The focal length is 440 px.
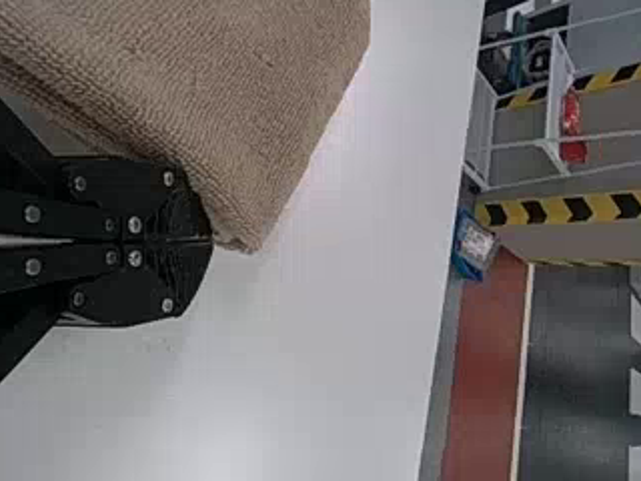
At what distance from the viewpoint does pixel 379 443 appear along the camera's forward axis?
317 mm

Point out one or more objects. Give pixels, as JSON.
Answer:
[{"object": "towel", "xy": [217, 91]}]

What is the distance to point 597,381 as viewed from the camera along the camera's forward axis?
3.879 m

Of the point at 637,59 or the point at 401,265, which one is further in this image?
the point at 637,59

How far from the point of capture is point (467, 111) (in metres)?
0.426

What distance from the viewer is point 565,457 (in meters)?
3.152

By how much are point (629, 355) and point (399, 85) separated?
6.283 m

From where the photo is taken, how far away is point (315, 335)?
0.908 feet

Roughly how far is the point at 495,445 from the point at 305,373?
2.537 meters

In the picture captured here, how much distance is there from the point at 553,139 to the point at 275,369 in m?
1.676

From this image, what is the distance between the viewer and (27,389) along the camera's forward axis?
0.557 feet

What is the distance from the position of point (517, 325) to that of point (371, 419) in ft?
8.472

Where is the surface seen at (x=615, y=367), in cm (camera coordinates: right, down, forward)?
(321.8, 138.8, 445.5)

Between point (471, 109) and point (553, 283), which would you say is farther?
point (553, 283)

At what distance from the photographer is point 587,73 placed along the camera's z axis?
1.970m

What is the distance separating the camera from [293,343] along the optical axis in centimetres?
26.3

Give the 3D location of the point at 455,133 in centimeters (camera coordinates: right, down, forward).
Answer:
(13.0, -10.3, 40.8)
